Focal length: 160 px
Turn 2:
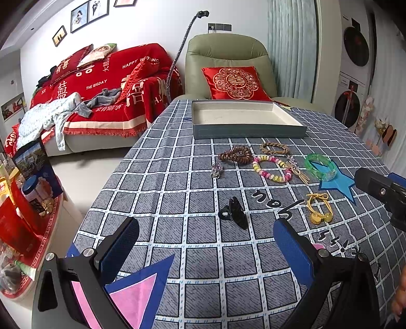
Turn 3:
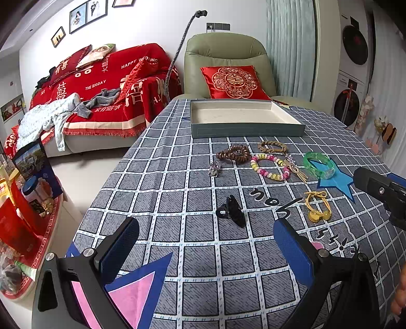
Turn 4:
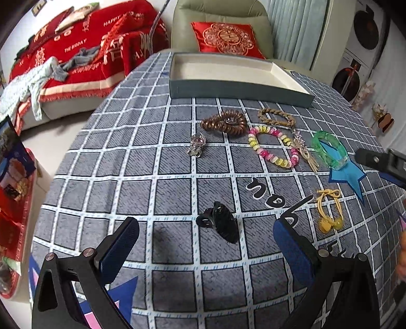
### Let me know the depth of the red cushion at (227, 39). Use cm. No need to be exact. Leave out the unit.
73

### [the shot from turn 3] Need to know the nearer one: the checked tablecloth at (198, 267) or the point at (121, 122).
checked tablecloth at (198, 267)

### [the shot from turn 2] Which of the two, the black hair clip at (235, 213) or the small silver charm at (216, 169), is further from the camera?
small silver charm

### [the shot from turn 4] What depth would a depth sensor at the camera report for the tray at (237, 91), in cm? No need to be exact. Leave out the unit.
25

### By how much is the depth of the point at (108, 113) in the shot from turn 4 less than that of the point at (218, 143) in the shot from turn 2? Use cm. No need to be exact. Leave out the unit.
11

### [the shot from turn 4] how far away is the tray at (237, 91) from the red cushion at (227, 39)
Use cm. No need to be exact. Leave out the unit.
79

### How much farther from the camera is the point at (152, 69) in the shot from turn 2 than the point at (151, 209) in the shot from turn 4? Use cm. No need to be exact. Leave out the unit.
94

